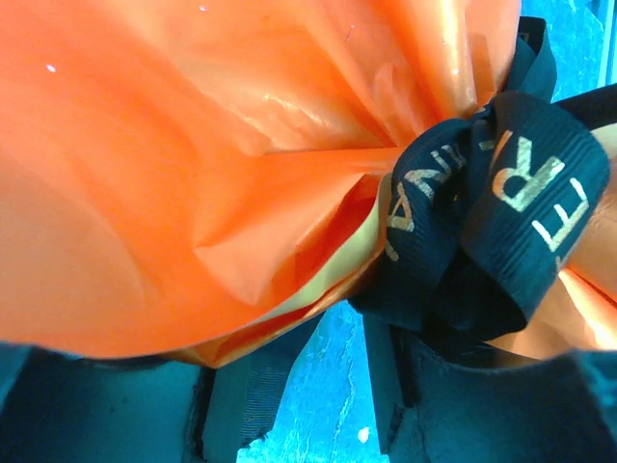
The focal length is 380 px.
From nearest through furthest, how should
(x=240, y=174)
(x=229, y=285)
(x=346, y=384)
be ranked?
1. (x=229, y=285)
2. (x=240, y=174)
3. (x=346, y=384)

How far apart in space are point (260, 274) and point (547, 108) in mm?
60

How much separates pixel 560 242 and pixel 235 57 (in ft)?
0.29

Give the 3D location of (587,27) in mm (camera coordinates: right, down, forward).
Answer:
(285, -214, 389)

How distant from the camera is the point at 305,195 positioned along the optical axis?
0.08m

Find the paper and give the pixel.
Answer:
(193, 174)

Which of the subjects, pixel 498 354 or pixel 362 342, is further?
pixel 362 342

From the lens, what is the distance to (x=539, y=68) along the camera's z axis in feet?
0.36

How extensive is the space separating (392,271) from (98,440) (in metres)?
0.05

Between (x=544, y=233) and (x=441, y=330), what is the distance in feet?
0.09

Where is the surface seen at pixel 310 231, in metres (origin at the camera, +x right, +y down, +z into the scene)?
(-0.001, 0.000, 0.076)

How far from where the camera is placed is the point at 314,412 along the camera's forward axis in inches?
7.30

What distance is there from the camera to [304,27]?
4.32 inches

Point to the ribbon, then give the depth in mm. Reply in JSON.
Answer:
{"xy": [501, 222], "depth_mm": 61}

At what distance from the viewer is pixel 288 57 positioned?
0.11 meters

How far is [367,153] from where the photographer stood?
9.3cm

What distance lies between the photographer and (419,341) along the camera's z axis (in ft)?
0.26

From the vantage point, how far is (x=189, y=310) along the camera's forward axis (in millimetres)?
65

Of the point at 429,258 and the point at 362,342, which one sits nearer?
the point at 429,258
